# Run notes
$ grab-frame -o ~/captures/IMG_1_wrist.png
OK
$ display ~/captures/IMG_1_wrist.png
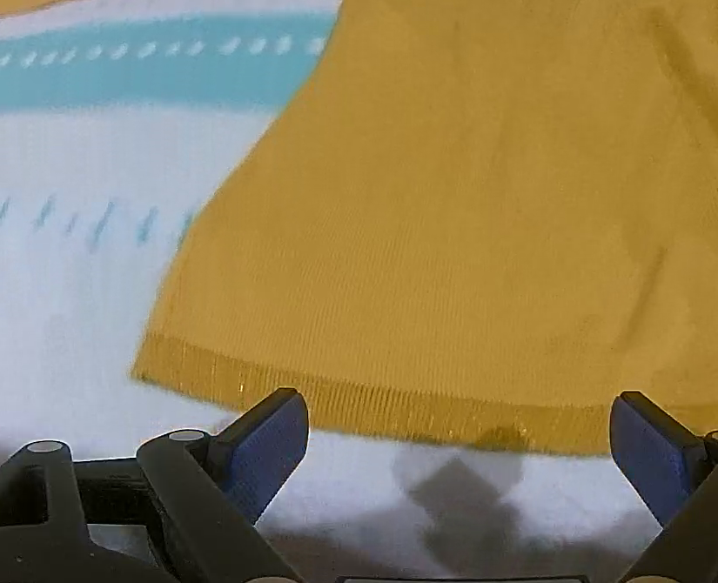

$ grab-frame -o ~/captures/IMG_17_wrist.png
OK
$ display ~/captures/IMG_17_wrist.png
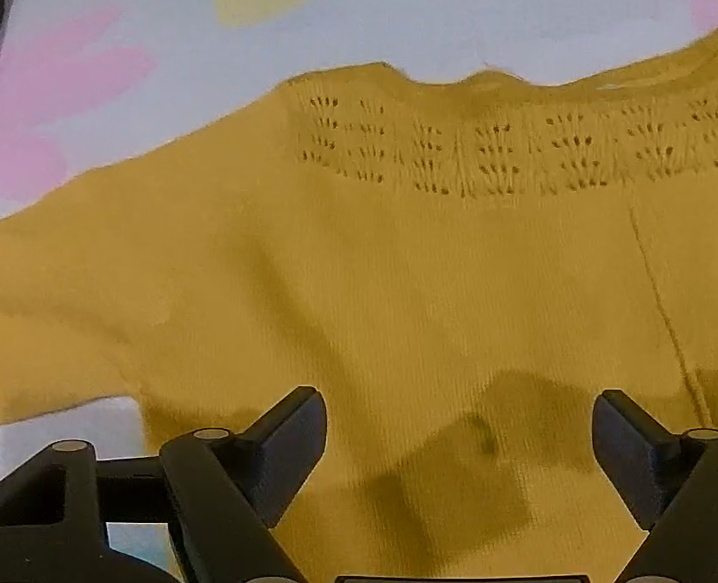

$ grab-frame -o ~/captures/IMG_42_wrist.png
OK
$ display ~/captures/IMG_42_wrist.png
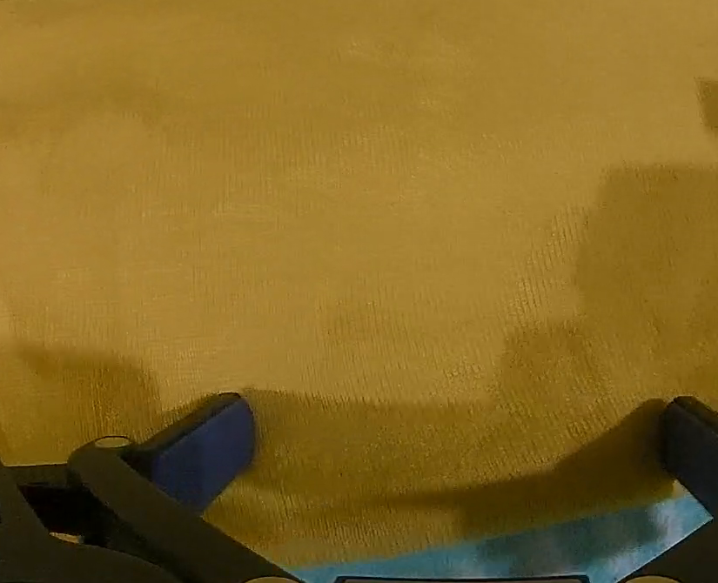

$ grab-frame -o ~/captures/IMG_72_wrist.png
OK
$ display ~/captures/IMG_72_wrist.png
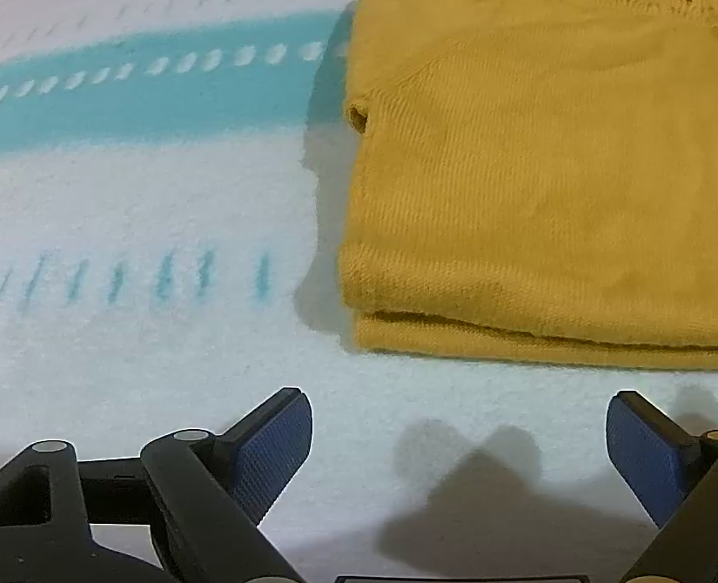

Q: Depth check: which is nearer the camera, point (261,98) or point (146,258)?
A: point (146,258)
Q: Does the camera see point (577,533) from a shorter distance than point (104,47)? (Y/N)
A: Y
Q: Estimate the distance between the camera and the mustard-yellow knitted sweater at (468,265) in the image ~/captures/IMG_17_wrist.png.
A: about 238 mm
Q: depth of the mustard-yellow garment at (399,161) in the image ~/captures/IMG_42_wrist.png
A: about 171 mm
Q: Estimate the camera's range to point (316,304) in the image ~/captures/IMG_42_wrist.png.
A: about 155 mm
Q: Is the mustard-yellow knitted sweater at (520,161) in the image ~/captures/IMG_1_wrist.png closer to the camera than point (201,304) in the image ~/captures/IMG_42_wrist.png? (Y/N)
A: N
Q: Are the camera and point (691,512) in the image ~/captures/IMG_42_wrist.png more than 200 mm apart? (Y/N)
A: N
